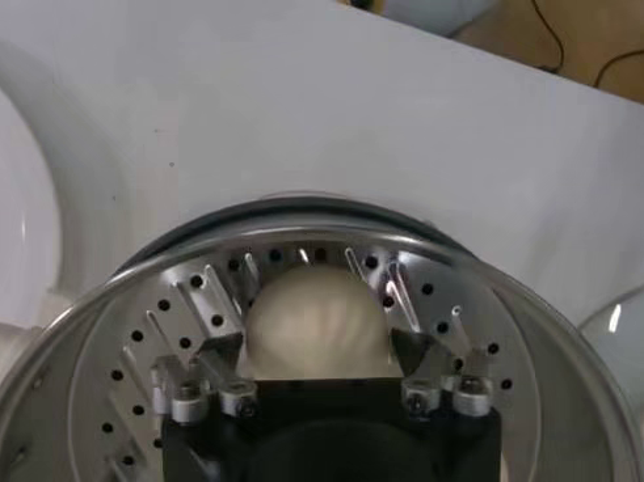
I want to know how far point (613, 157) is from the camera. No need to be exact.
37 cm.
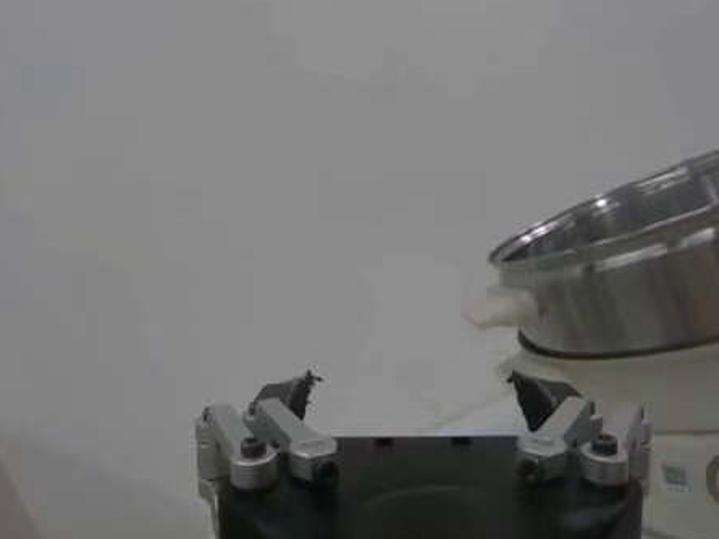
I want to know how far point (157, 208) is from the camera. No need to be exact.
71 cm.
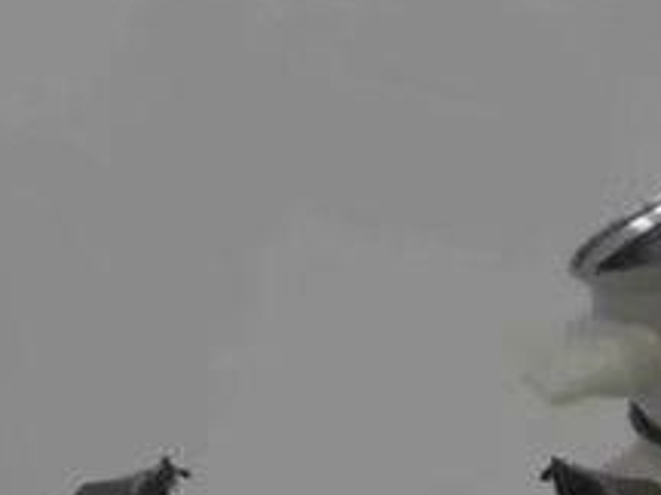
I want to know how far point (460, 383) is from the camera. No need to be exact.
73 cm.
